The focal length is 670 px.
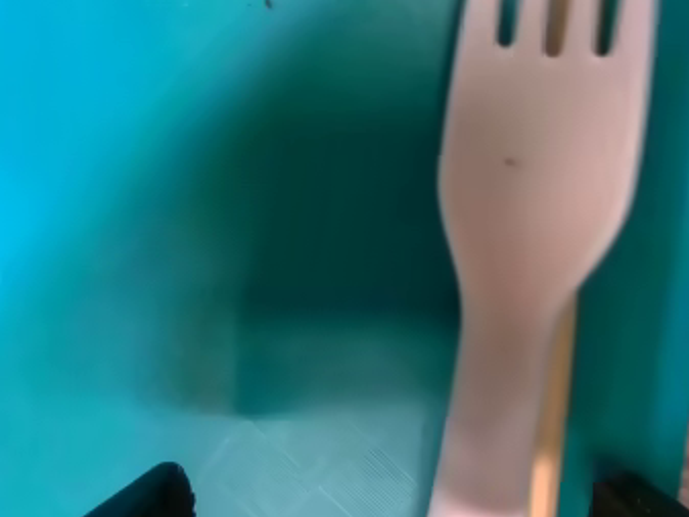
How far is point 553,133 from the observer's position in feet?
0.27

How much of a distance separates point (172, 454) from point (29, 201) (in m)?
0.05

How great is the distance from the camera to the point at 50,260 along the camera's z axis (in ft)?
0.37

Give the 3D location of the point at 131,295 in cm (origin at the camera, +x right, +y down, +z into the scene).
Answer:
(-3.5, 0.6, 11.1)

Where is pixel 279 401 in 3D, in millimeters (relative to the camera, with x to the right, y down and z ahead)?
(-11, 24, 112)

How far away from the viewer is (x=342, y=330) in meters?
0.11

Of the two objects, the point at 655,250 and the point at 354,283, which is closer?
the point at 655,250

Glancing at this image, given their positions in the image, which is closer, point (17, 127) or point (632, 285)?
point (632, 285)

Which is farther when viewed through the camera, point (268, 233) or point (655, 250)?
point (268, 233)

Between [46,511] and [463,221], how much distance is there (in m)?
0.09

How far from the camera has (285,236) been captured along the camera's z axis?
105mm

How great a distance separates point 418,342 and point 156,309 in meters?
0.04

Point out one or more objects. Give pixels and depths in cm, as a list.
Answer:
- fork (538, 160): 8.3 cm
- chopstick (555, 466): 10.0 cm

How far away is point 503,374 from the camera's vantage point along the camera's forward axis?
0.09m

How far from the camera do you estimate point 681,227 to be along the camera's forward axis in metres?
0.08

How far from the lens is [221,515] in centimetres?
11.8

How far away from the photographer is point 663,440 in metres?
0.09

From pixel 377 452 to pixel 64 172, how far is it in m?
0.07
